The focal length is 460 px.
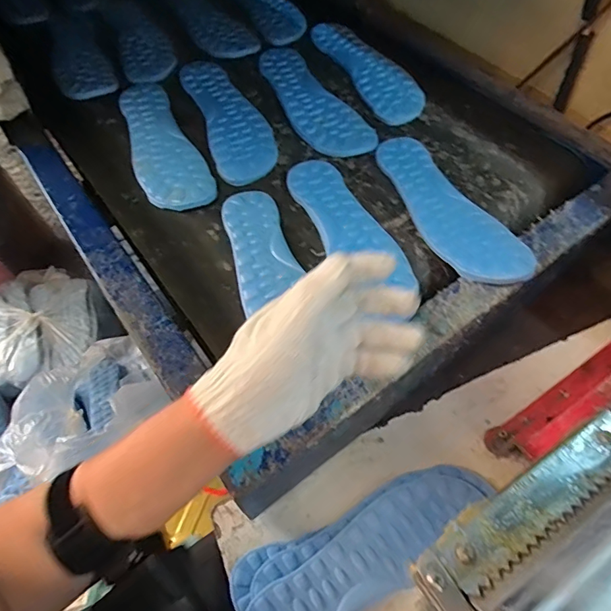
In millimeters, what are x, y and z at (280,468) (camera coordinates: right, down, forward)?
(-21, 134, 379)

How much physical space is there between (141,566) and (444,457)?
31.3 cm

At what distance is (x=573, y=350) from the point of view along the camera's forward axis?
1.778ft

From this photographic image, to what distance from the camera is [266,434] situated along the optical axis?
0.931 feet

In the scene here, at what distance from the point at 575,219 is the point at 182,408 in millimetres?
463

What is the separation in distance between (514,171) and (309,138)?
0.258 meters

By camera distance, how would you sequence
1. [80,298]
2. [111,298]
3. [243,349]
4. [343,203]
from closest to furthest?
1. [243,349]
2. [111,298]
3. [343,203]
4. [80,298]

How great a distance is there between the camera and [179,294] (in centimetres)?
48.2

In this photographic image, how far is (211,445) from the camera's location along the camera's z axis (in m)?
0.274

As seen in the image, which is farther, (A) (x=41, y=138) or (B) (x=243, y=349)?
(A) (x=41, y=138)

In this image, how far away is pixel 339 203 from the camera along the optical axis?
0.532m

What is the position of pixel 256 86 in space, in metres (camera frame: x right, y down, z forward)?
(-0.072, -0.320, 0.679)

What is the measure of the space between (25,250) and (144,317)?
3.132 ft

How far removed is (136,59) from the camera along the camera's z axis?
72.6 centimetres

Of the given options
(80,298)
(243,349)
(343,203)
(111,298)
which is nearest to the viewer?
(243,349)

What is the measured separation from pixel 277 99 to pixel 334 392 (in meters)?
0.448

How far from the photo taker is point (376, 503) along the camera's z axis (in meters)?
0.435

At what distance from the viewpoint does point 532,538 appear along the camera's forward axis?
25.6cm

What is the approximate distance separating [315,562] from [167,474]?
203 mm

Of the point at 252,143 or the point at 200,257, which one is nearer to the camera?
the point at 200,257

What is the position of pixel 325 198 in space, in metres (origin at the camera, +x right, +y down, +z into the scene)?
(0.023, -0.125, 0.537)

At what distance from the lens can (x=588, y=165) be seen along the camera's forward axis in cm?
56.7

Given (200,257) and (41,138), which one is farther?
(41,138)
